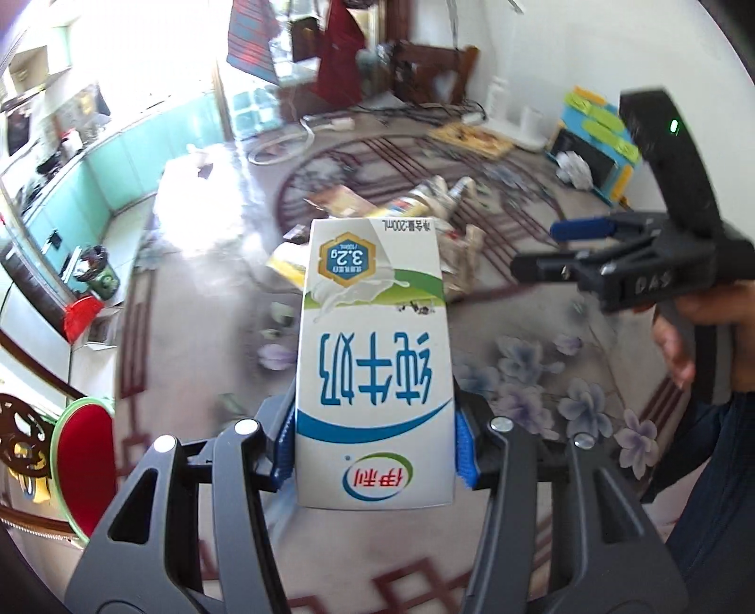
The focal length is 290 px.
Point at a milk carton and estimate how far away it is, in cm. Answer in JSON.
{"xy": [373, 371], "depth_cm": 9.1}
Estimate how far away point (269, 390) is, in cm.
21.3
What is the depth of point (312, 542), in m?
0.140
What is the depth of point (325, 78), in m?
0.851
